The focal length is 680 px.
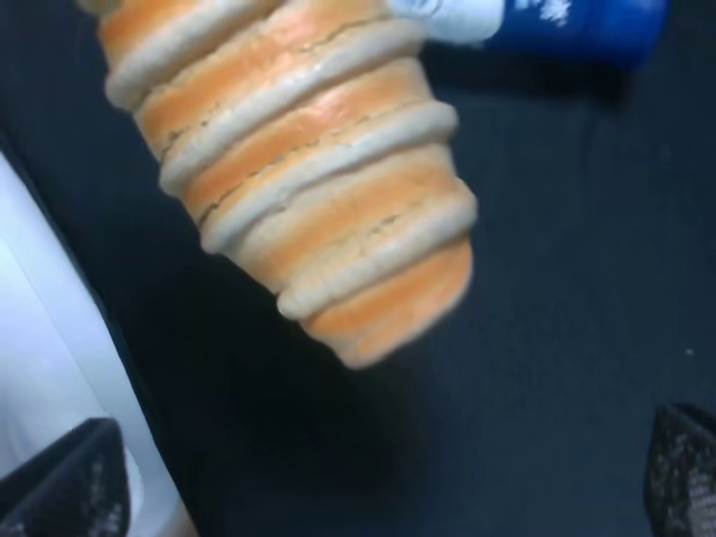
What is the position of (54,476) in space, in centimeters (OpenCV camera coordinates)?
(-4.0, 2.7, 9.1)

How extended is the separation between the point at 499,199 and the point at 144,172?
0.596ft

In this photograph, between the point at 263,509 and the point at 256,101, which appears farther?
the point at 263,509

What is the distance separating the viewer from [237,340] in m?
0.355

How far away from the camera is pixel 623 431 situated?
37.6cm

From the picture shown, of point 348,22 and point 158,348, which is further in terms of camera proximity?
point 158,348

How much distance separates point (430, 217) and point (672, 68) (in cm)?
28.0

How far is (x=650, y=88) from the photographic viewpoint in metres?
0.359

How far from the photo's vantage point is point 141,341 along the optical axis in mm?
352

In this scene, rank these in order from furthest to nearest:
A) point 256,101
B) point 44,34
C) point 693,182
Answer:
point 693,182, point 44,34, point 256,101

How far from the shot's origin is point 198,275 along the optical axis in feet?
1.147

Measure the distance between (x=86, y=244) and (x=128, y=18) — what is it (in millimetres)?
233

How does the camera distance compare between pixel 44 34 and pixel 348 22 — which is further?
pixel 44 34

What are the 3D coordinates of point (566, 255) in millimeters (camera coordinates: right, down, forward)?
(110, -8, 365)

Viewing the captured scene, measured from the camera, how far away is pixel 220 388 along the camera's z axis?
14.06 inches

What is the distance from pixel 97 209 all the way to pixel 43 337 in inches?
2.79

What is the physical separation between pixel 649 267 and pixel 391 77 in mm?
278

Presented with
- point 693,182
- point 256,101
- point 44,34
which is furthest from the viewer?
point 693,182

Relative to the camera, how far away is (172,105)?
5.42 inches

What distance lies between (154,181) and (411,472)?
0.203 metres

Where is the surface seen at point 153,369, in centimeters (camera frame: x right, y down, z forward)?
(-10.6, 5.1, 35.4)

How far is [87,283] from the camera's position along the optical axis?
348mm

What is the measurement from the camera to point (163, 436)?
1.182ft
